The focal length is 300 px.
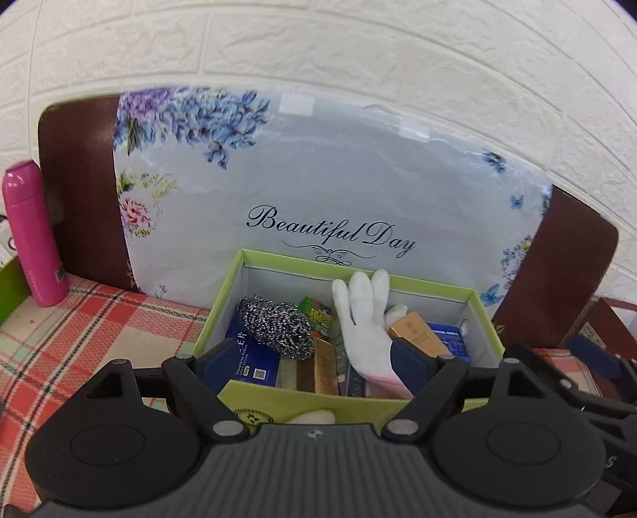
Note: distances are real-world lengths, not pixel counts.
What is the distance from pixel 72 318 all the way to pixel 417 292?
0.427m

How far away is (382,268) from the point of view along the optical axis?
31.2 cm

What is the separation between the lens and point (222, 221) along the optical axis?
0.288 m

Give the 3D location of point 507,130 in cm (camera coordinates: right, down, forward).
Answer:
(20.4, -14.8, 23.9)

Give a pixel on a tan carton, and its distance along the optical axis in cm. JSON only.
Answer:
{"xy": [418, 333], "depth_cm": 25.8}

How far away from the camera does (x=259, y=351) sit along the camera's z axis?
264 mm

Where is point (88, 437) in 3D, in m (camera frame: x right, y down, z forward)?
(-0.053, 0.039, 0.046)

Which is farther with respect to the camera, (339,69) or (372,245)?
(372,245)

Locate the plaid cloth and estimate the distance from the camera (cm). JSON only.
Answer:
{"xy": [88, 331], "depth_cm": 27.1}

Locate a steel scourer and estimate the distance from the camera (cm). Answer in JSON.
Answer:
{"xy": [277, 327], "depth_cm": 25.5}

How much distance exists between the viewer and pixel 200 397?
72mm

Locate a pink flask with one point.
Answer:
[30, 231]

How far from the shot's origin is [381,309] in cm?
28.7

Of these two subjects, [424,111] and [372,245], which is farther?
[372,245]

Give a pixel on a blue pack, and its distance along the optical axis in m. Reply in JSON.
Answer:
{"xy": [452, 337], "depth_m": 0.294}

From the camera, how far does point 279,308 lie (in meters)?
0.269

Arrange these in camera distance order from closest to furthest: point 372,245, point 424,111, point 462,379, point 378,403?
1. point 462,379
2. point 378,403
3. point 424,111
4. point 372,245

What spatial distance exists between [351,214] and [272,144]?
0.326 ft

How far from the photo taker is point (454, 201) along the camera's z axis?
0.871 feet

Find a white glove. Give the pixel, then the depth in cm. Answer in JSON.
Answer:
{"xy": [362, 327], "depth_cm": 26.6}

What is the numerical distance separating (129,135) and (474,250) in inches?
15.22

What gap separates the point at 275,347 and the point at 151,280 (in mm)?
199

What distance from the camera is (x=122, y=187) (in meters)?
0.261
